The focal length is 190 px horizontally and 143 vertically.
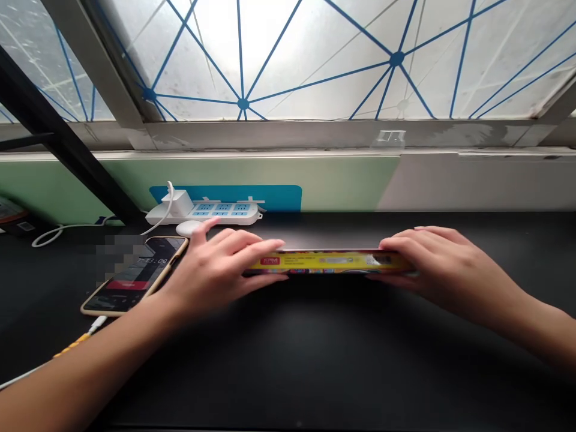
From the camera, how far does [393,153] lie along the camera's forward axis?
0.374m

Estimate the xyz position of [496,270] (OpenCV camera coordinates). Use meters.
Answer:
(0.189, 0.067, 0.182)

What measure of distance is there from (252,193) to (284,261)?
264 millimetres

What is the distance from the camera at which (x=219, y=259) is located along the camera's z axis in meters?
0.182

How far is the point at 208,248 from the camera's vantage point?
0.196 meters

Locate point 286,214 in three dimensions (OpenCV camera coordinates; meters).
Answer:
(-0.004, -0.004, 0.483)

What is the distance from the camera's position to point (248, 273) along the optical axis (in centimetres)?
23.6

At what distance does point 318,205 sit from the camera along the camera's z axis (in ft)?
1.484

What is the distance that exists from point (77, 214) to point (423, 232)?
862mm

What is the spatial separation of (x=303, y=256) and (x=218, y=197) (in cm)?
30.5

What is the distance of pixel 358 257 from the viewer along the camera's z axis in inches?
9.18

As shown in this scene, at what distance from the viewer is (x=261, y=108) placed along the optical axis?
36.4 cm

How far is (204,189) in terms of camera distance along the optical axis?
42.8 centimetres

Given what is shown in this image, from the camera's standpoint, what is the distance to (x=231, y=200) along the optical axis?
0.450m

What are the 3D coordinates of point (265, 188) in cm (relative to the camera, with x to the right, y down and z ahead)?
(-5.1, -8.2, 43.1)
